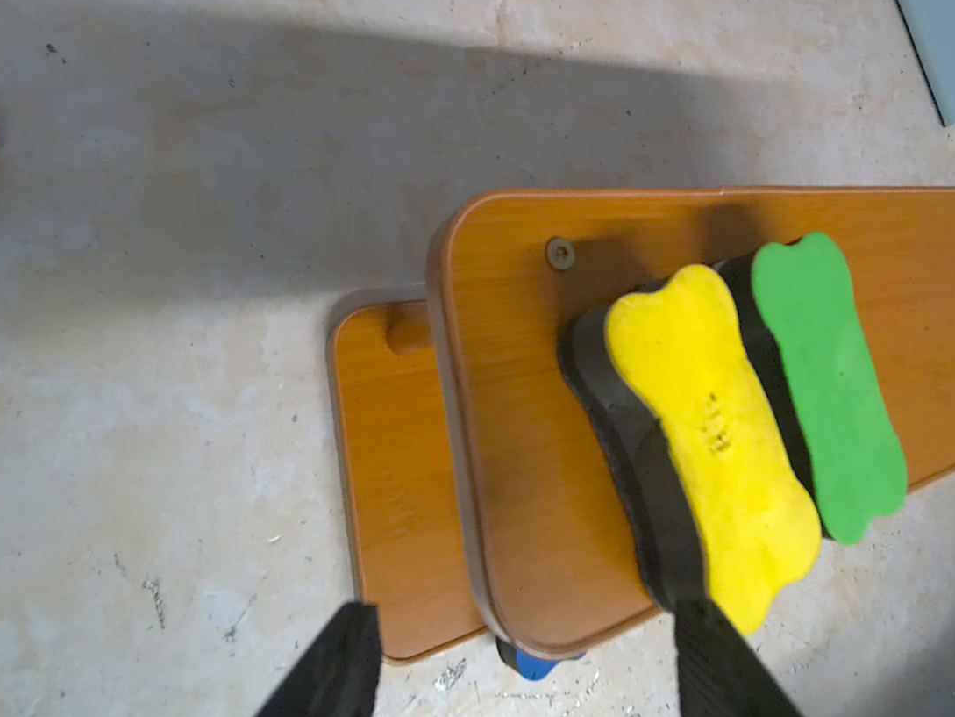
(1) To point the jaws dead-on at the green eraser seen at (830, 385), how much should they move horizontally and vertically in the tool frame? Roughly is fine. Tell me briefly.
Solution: Move 75 mm to the right and 0 mm up.
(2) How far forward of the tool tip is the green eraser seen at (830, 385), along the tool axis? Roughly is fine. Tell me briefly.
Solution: The green eraser seen at (830, 385) is 63 mm ahead.
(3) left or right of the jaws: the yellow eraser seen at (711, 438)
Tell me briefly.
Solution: Going by the photo, right.
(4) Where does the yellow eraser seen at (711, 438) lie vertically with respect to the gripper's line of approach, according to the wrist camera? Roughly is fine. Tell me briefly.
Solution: Jog 4 mm up.
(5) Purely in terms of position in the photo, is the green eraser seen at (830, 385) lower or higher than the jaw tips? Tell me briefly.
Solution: In the photo, the green eraser seen at (830, 385) appears higher than the jaw tips.
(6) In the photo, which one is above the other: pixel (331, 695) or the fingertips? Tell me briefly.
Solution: In the photo, the fingertips are above pixel (331, 695).
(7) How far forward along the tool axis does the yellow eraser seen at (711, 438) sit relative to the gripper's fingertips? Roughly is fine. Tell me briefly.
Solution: About 38 mm, forward only.
